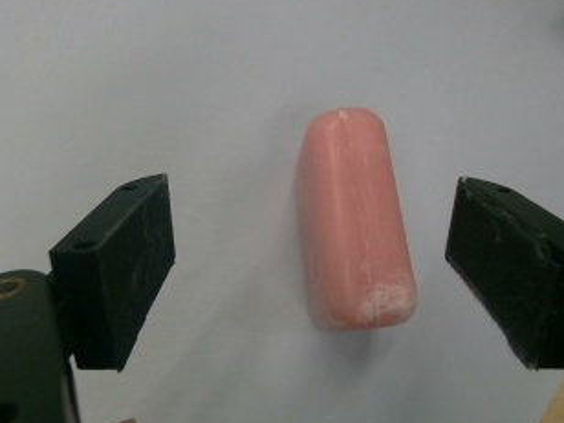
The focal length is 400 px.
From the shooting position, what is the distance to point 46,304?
0.067 m

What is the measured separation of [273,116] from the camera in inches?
7.82

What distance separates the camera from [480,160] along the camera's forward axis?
7.85 inches

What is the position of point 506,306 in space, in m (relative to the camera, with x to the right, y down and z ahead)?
(0.048, 0.020, 0.084)

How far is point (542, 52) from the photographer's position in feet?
0.726

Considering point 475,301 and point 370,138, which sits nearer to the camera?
point 370,138

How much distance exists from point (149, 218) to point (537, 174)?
194mm

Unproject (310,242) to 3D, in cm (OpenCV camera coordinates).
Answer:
(1.1, 1.2, 15.5)

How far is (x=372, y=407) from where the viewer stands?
0.532ft

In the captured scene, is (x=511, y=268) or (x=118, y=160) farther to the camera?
(x=118, y=160)

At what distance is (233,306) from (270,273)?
0.069 feet

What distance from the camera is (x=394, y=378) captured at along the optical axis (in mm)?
166

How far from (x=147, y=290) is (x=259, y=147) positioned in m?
0.115

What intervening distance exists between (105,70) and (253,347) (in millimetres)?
153

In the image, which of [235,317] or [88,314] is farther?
[235,317]

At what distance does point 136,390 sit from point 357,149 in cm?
12.7

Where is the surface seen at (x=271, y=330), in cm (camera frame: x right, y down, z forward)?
(-0.4, 5.0, 16.9)

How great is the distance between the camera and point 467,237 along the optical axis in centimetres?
9.8

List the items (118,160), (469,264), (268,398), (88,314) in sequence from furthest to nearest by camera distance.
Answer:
(118,160) > (268,398) > (469,264) > (88,314)

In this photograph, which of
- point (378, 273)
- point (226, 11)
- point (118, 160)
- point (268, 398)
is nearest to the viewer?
point (378, 273)

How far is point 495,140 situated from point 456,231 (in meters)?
0.127

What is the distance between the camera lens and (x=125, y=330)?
0.081 meters

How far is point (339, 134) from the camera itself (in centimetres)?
13.8
